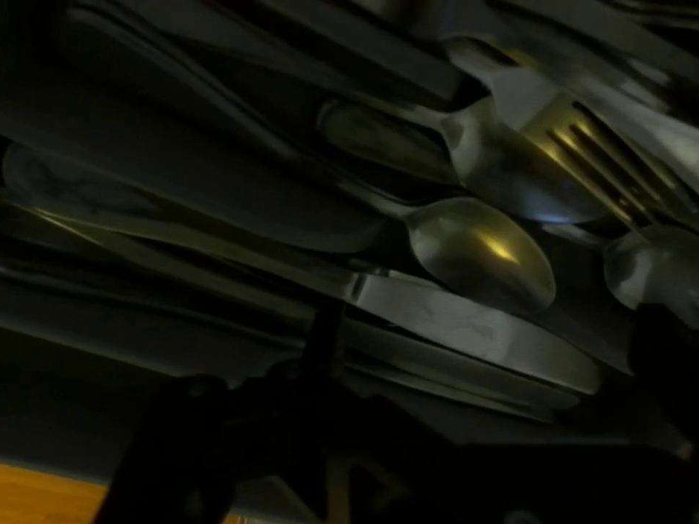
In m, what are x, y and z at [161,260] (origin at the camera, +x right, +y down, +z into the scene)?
(-0.066, 0.000, 0.194)

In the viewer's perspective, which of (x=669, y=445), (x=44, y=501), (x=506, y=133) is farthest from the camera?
(x=44, y=501)

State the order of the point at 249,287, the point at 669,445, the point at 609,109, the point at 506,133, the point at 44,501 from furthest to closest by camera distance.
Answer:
1. the point at 44,501
2. the point at 669,445
3. the point at 249,287
4. the point at 506,133
5. the point at 609,109

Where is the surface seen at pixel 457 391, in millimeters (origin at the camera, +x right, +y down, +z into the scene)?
(48, 57, 232)

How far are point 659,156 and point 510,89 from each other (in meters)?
0.052

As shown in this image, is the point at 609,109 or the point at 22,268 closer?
the point at 609,109

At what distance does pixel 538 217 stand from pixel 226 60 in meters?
0.121

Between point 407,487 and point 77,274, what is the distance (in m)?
0.160

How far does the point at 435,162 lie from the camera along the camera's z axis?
0.196 metres

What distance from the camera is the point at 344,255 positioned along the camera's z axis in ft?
0.661

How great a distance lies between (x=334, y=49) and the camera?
17.3cm

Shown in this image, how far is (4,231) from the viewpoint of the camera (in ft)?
0.623

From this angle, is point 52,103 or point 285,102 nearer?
point 52,103

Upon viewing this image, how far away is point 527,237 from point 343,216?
0.069m

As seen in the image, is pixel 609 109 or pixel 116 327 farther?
pixel 116 327

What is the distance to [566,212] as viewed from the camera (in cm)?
18.7

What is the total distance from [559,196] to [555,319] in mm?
56

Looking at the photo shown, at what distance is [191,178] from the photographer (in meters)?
0.166

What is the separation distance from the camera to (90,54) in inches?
6.96

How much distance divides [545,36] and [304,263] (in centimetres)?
10.7

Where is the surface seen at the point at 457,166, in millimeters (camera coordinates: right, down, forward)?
(40, -35, 193)

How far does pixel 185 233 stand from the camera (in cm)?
18.2

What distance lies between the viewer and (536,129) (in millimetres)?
171
